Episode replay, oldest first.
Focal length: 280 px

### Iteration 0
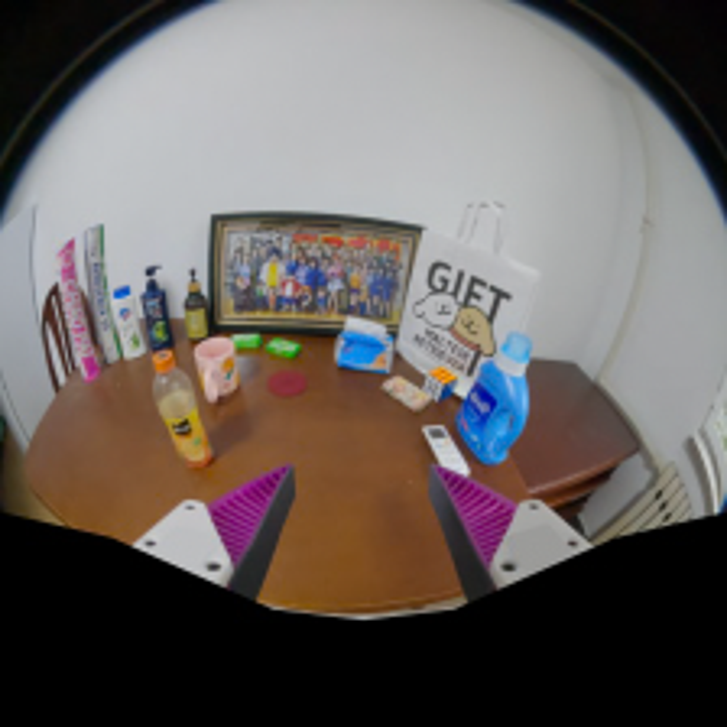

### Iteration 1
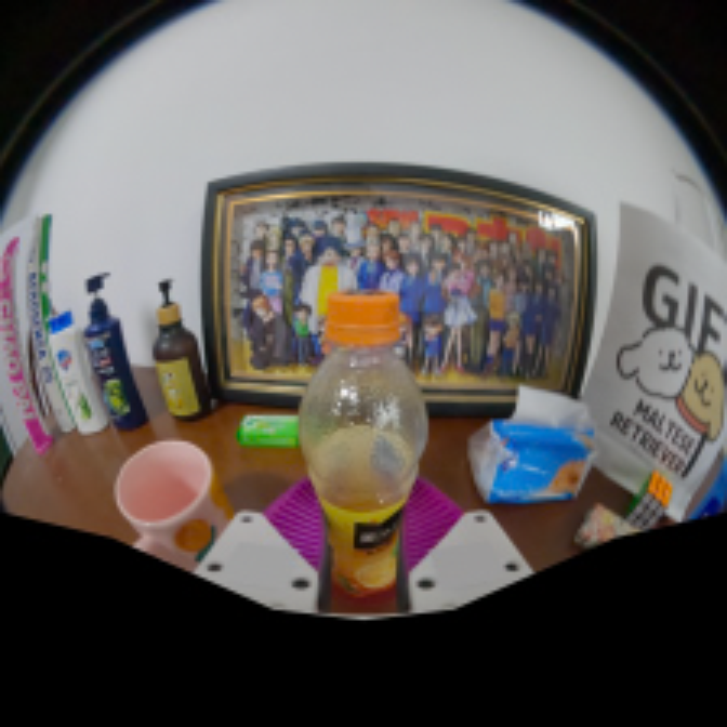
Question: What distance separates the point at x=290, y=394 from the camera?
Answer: 40.4 centimetres.

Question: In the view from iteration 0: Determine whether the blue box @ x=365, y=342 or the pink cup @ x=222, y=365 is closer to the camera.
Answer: The pink cup.

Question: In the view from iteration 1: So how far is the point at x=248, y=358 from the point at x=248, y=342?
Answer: 2.6 centimetres.

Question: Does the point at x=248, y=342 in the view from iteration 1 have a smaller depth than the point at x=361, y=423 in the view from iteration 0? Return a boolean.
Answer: True

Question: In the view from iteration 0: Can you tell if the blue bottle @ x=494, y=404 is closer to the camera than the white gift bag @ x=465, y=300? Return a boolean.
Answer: True

